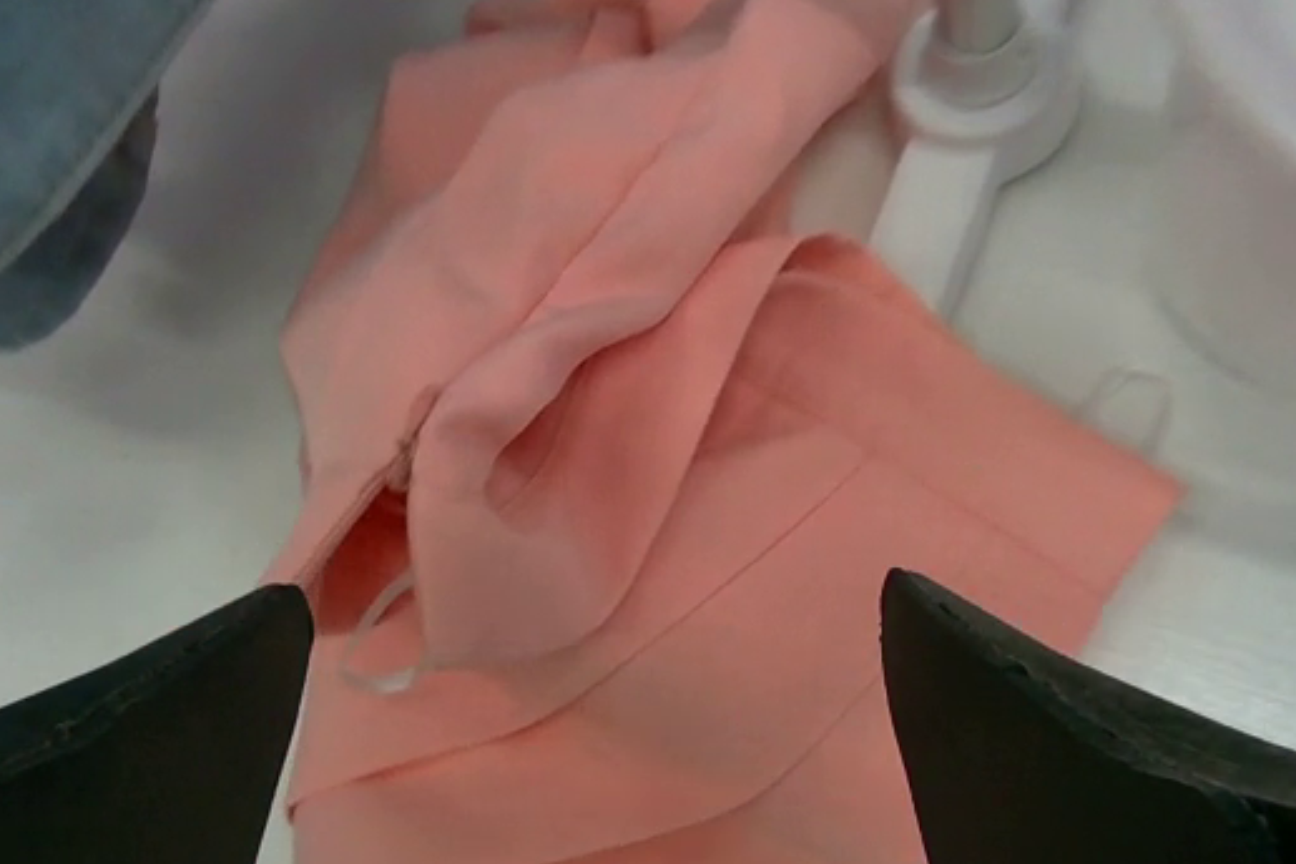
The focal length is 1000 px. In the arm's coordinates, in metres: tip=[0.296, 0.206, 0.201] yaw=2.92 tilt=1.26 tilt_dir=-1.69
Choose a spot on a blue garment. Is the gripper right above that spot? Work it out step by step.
Blue garment: pixel (8, 6)
Spot straight below the gripper: (747, 706)
Error right in the picture ≈ -0.131 m
Error up in the picture ≈ 0.142 m
Picture right, in the arm's axes = (cos(yaw), sin(yaw)) = (cos(2.92), sin(2.92)) = (-0.976, 0.220)
Picture up, in the arm's axes = (-sin(yaw), cos(yaw)) = (-0.220, -0.976)
Move = error right · picture right + error up · picture up = -0.131 · (-0.976, 0.220) + 0.142 · (-0.220, -0.976) = (0.097, -0.167) m
Target = tip + move = (0.296, 0.206) + (0.097, -0.167) = (0.393, 0.039) m
Length of the move = √(0.097² + (-0.167)²) = 0.193 m
Lined up (within 0.02 m)? 0.193 ≥ 0.02, so no
